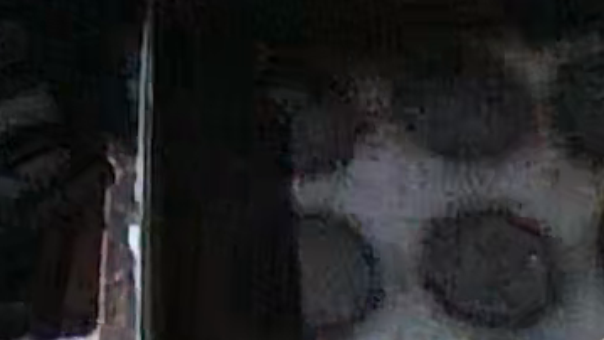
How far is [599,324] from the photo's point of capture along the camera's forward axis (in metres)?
0.623

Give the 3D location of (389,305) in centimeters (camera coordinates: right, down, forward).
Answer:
(5.4, 8.4, 63.5)

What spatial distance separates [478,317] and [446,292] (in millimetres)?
26

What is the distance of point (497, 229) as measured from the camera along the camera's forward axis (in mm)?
664

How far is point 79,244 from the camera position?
4.858 ft

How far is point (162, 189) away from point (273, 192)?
7.2 centimetres

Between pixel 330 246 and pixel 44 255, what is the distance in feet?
3.000

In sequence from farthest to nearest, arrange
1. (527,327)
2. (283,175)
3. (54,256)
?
(54,256) → (283,175) → (527,327)

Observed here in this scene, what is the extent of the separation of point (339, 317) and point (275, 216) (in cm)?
7.9

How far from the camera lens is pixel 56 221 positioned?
144.7 centimetres

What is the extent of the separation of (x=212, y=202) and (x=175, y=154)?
0.040 metres

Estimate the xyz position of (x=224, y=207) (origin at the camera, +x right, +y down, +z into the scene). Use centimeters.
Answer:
(-5.0, 2.5, 66.7)

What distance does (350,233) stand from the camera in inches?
26.13

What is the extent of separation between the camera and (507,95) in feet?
2.333

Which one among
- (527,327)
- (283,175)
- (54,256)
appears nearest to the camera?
(527,327)

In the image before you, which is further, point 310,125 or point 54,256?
point 54,256

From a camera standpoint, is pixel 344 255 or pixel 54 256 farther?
pixel 54 256

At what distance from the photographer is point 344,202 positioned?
671 mm

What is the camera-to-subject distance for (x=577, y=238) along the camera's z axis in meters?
0.663

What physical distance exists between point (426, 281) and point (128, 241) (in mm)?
189

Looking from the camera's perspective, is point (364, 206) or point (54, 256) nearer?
point (364, 206)

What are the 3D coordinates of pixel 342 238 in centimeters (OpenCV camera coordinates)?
(2.6, 4.4, 66.2)

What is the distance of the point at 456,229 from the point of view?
2.171ft
